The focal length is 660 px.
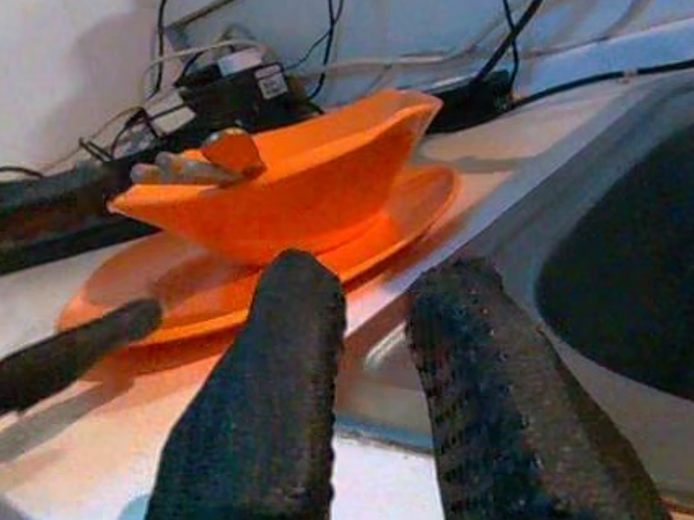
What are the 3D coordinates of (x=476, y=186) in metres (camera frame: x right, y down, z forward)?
(0.080, -0.046, 0.400)

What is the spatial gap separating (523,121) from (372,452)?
0.412 m

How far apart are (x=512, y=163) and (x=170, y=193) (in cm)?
23.6

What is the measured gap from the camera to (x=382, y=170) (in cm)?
31.2

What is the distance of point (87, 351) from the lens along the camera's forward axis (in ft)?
0.800

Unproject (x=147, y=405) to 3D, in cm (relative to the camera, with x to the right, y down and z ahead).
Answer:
(-7.8, 5.7, 25.6)

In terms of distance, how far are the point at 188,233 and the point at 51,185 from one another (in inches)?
3.50

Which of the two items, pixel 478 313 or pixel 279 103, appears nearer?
pixel 478 313

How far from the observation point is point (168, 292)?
0.360 metres

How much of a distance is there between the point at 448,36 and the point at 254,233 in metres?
0.398

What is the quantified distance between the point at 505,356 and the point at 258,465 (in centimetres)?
3.0

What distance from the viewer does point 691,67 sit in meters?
0.487

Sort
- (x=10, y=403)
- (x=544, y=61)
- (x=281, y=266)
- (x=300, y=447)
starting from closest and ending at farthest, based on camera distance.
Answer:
1. (x=300, y=447)
2. (x=281, y=266)
3. (x=10, y=403)
4. (x=544, y=61)

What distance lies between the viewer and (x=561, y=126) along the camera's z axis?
0.476m

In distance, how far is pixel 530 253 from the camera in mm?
283

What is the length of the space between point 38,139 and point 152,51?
0.698ft

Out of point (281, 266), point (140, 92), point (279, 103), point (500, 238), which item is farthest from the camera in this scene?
point (140, 92)

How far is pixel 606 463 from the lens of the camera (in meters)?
0.063

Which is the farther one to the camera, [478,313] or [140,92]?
[140,92]

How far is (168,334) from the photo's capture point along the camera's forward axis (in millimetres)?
274

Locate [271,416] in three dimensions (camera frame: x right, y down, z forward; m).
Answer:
(-0.008, 0.015, 0.065)

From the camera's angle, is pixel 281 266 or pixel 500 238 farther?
pixel 500 238

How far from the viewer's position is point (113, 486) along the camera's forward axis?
0.689 feet
